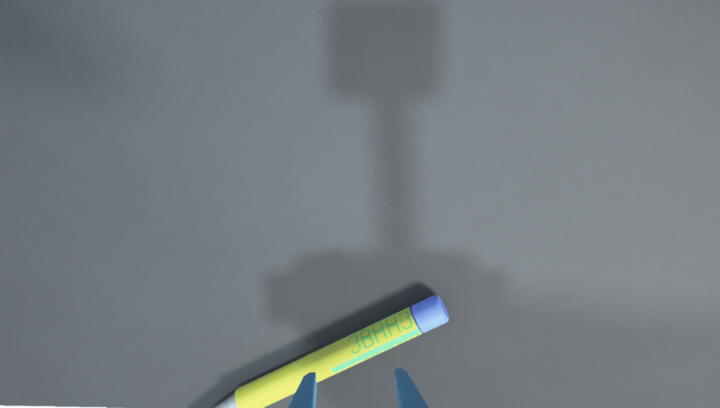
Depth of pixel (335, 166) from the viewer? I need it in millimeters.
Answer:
239 mm
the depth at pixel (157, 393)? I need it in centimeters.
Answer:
27.2 cm
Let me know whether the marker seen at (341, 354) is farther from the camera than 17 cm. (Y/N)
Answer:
Y
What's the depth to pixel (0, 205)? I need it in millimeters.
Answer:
253 mm
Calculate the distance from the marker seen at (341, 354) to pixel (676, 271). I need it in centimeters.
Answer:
14.3 cm
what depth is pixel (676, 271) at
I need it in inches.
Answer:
9.5 in
